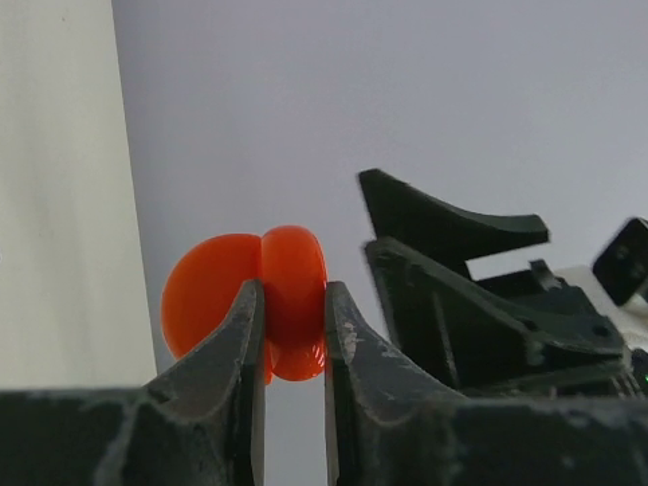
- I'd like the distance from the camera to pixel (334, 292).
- approximately 13.1 cm
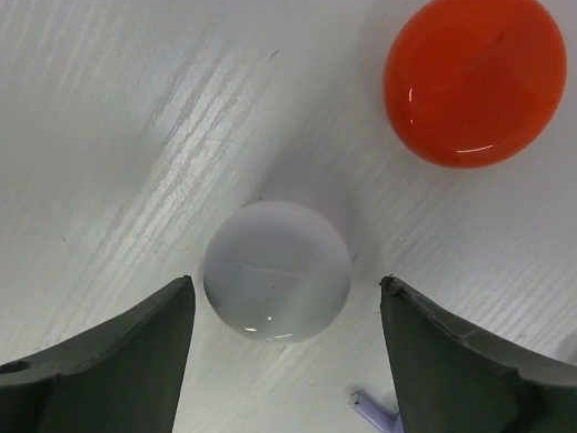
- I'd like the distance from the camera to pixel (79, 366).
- approximately 7.3 cm
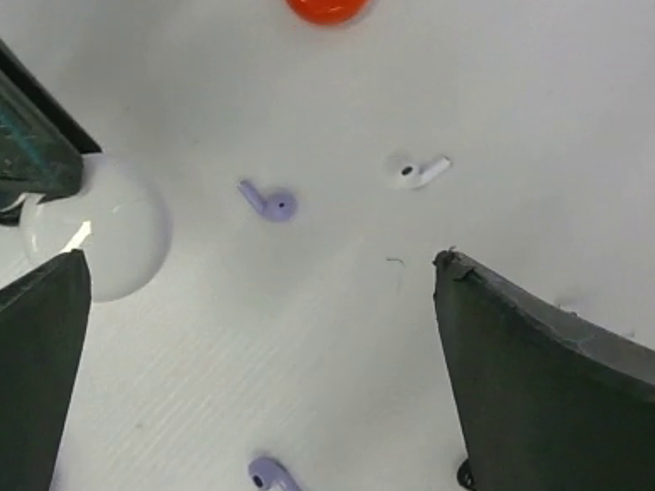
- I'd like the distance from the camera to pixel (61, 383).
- approximately 12.7 cm
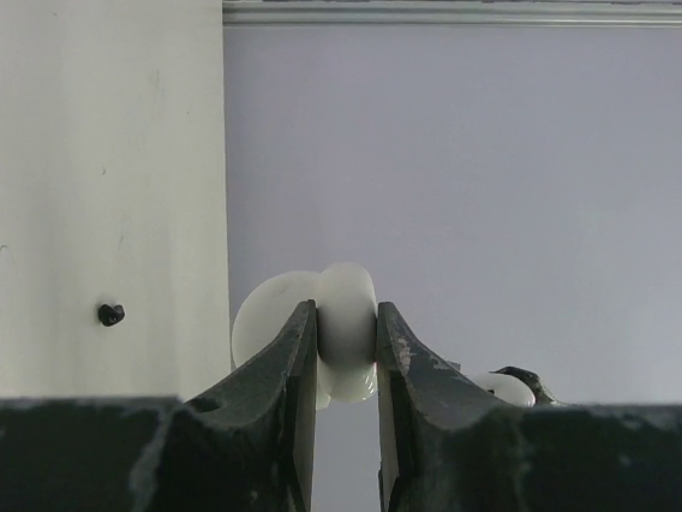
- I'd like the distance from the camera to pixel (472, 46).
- approximately 79.6 cm
